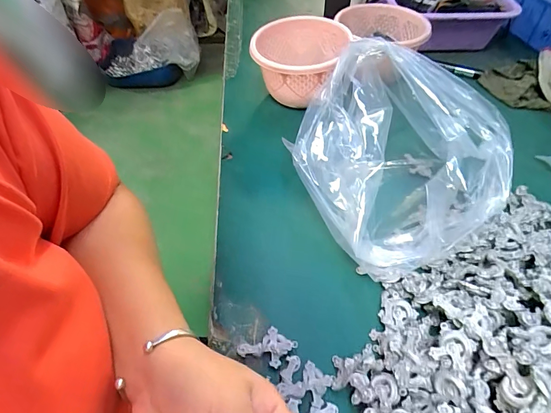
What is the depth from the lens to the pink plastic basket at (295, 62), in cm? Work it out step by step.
Opposite edges: (330, 18), (274, 99)
Actual size across the line of sight ≈ 15.1 cm
Size in the image = √((330 - 274)² + (99 - 18)²) = 98 px
Focal length ≈ 360 px
Distance = focal length × actual size / size in the image = 360 × 15.1 / 98 = 55.5 cm
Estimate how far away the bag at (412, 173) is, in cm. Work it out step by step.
Opposite edges: (347, 46), (484, 223)
Actual size across the line of sight ≈ 22.0 cm
Size in the image = √((484 - 347)² + (223 - 46)²) = 224 px
Distance = focal length × actual size / size in the image = 360 × 22.0 / 224 = 35.4 cm
